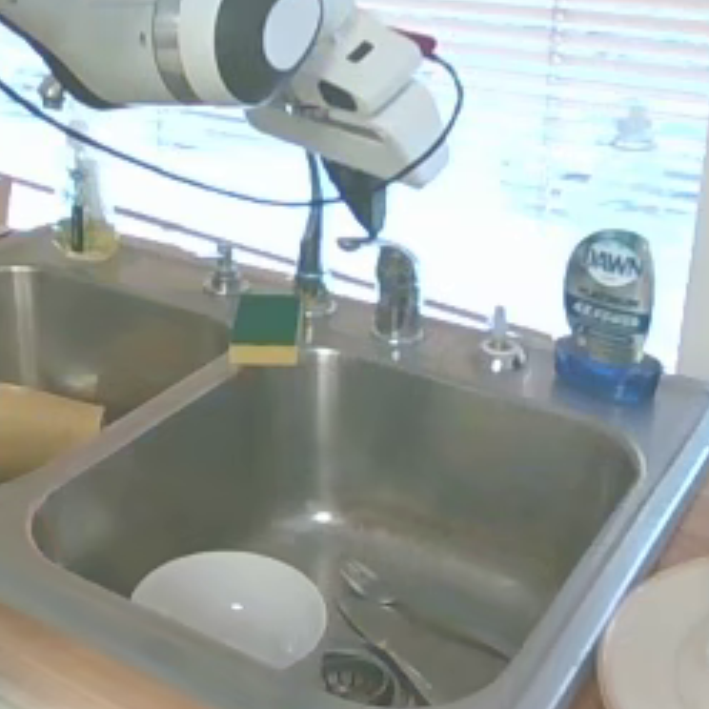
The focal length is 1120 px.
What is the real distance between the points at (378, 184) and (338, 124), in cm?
8.6
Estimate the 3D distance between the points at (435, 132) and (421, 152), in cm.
1.9
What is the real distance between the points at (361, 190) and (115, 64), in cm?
25.4
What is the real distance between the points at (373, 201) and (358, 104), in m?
0.159
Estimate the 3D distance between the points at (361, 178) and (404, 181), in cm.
7.1
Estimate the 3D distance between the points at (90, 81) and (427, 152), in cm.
24.4
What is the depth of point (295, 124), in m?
0.886
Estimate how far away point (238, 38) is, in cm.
67.8
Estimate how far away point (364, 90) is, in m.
0.767
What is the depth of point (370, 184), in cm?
90.1
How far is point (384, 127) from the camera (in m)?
0.782
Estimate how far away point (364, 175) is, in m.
0.889
